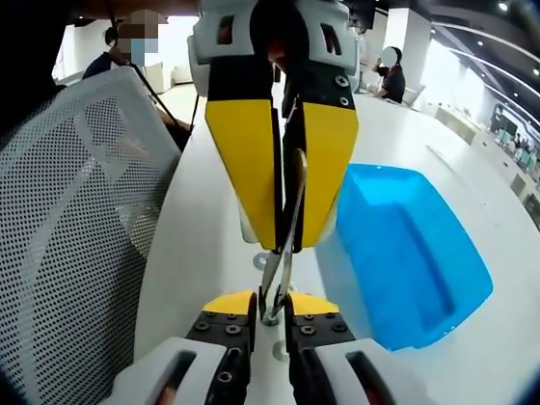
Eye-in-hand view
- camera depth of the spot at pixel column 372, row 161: 303 millimeters.
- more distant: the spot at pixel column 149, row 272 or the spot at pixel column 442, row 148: The spot at pixel column 442, row 148.
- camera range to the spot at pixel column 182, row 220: 185 millimeters.
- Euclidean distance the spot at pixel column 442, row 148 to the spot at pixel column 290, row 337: 672 millimeters.
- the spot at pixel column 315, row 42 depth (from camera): 64 millimeters.
